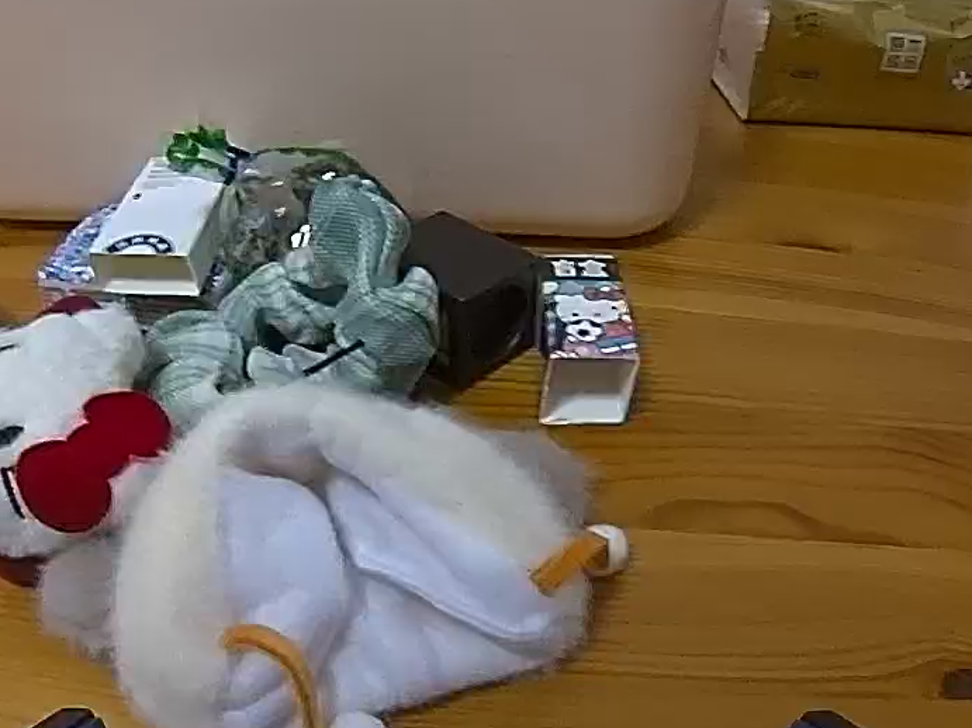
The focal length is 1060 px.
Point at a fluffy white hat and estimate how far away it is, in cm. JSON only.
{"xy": [357, 560], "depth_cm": 20.8}
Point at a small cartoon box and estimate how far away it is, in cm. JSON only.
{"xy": [584, 339], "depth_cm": 27.3}
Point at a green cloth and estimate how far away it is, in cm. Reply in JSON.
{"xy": [312, 312], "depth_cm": 28.0}
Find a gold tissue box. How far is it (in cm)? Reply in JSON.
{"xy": [871, 56], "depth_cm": 40.4}
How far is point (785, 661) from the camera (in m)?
0.227
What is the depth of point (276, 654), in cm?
19.2
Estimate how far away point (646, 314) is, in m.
0.323
